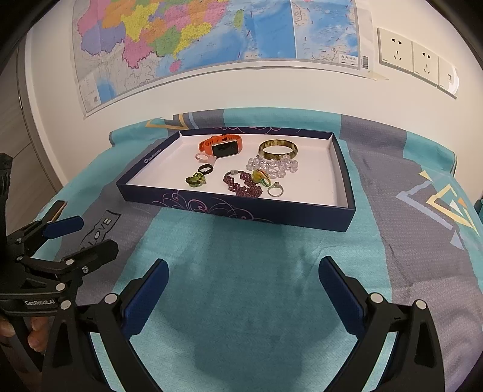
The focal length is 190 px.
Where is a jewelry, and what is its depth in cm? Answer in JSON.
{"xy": [252, 189], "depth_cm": 21.7}
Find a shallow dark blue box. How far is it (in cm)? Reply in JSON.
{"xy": [272, 210], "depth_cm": 16.8}
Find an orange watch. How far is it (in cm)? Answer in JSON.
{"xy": [220, 146], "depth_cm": 27.4}
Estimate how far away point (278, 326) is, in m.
0.11
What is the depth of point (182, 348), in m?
0.10
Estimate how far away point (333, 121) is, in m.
0.32
